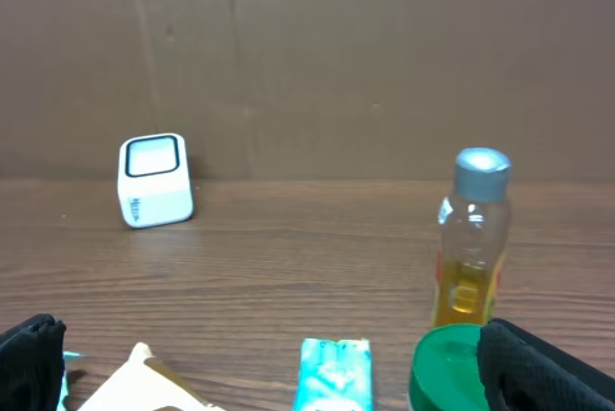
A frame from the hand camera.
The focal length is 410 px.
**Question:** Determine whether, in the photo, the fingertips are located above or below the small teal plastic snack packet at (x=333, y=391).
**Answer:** above

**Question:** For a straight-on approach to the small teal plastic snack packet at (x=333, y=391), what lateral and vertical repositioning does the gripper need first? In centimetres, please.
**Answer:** 3.4 centimeters right, 16.4 centimeters down

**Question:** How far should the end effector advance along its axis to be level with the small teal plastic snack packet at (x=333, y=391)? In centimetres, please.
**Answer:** about 11.9 centimeters

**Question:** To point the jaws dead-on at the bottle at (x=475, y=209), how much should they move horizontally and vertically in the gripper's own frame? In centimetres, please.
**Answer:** 12.1 centimeters right, 4.8 centimeters down

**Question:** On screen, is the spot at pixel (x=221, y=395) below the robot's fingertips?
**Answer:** yes

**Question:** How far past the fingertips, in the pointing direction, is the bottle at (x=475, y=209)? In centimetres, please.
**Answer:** about 15.7 centimeters

